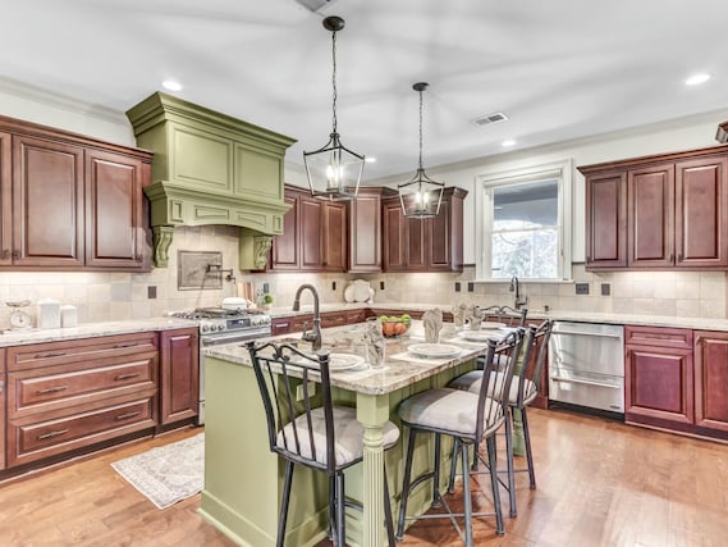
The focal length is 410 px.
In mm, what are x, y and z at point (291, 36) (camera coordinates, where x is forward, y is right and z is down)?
(2569, -456, -1487)

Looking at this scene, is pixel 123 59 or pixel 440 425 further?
pixel 123 59

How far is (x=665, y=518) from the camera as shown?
2.20 meters

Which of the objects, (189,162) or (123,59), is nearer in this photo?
(123,59)

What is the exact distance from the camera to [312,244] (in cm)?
524

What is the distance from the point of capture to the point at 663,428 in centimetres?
341

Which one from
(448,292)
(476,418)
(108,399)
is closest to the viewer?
(476,418)

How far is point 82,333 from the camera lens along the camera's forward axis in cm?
293

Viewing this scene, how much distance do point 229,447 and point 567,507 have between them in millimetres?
1896

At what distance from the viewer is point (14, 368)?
8.70 ft

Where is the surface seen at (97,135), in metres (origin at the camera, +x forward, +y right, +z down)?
(3.67, -2.37, -1.23)

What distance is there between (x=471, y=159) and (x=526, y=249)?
1.33 metres

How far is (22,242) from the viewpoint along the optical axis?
2.94 metres

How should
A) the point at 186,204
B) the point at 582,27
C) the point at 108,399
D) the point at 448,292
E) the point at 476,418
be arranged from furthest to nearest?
the point at 448,292 → the point at 186,204 → the point at 108,399 → the point at 582,27 → the point at 476,418

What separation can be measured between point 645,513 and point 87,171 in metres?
4.41

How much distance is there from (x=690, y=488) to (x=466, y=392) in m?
1.65

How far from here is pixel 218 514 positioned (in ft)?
7.06

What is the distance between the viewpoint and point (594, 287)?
14.1ft

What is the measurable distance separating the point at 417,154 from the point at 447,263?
139 cm

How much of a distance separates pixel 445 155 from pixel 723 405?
3.58 m

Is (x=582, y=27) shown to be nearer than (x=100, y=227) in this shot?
Yes

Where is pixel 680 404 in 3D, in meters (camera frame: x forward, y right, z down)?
(3.31, 2.58, 1.06)

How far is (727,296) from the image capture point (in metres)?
3.63
